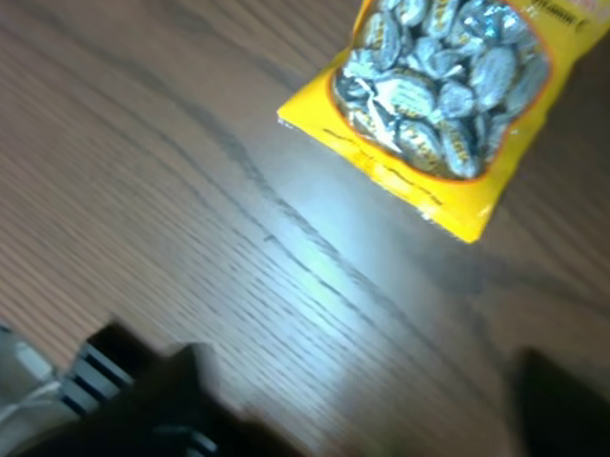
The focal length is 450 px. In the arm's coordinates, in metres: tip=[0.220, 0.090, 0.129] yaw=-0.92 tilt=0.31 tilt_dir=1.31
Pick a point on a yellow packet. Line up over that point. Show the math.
Yellow packet: pixel (428, 102)
Where the gripper would land: (408, 216)
Offset right in the image ≈ 0.009 m
Offset up in the image ≈ 0.056 m
Image right, in the arm's axes = (cos(yaw), sin(yaw)) = (cos(-0.92), sin(-0.92)) = (0.606, -0.796)
Image up, in the arm's axes = (-sin(yaw), cos(yaw)) = (0.796, 0.606)
Move = offset right · image right + offset up · image up = 0.009 · (0.606, -0.796) + 0.056 · (0.796, 0.606) = (0.050, 0.027) m
Goal = tip + move = (0.220, 0.090) + (0.050, 0.027) = (0.270, 0.117) m
Distance to move = √(0.050² + 0.027²) = 0.057 m
Lined up to begin with (within 0.02 m)? 0.057 ≥ 0.02, so no
